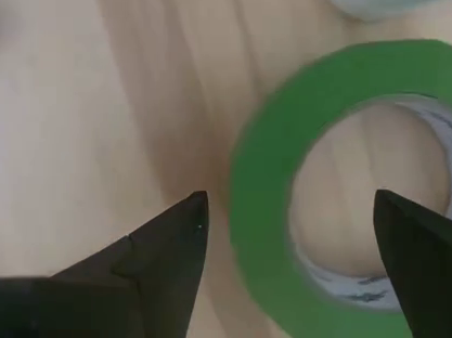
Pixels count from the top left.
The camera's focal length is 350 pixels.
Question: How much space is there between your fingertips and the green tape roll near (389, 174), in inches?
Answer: 2.4 in

